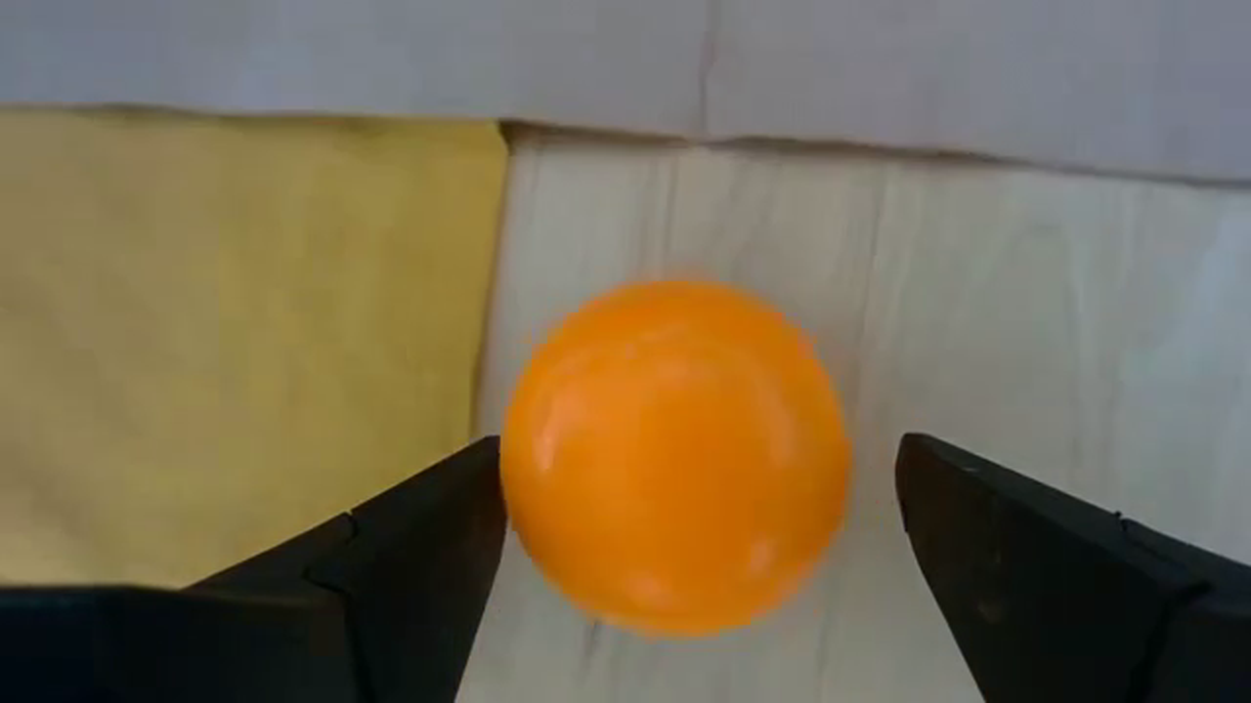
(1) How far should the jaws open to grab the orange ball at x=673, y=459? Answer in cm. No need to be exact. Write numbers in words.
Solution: five centimetres
